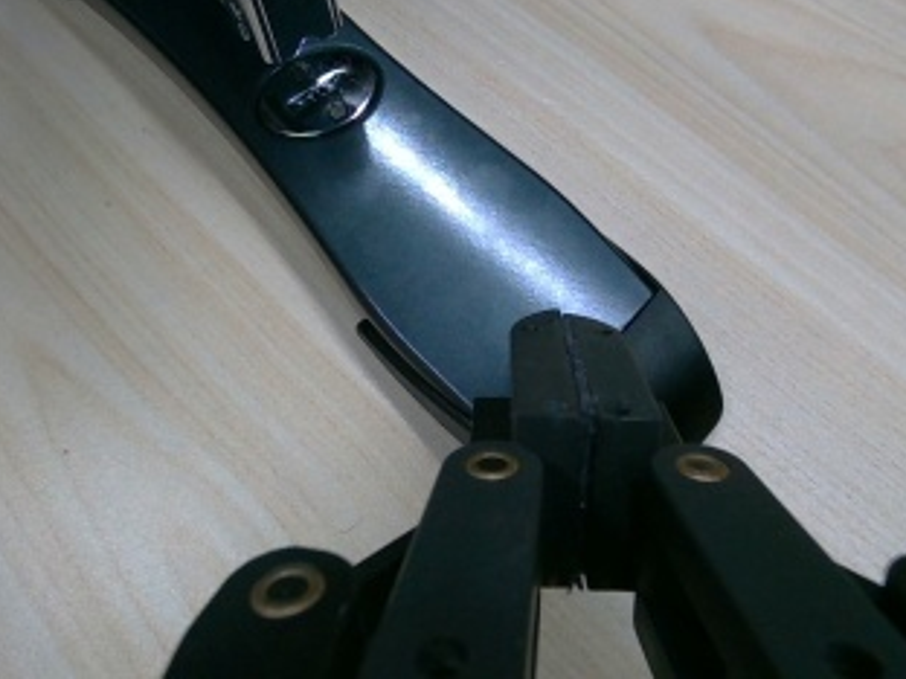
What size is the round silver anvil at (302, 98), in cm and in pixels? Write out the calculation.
Physical span ≈ 2.6 cm
Endpoints: (263, 112), (376, 74)
Apparent span = √((376 - 263)² + (112 - 74)²) = 119 px
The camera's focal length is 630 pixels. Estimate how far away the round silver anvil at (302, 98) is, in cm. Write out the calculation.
Distance from the camera = focal length · physical span / apparent span = 630 · 2.6 / 119 = 13.8 cm
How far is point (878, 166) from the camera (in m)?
0.155
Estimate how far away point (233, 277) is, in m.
0.138
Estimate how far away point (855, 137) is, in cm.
15.9
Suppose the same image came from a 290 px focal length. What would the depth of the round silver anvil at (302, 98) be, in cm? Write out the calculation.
Distance from the camera = focal length · physical span / apparent span = 290 · 2.6 / 119 = 6.3 cm
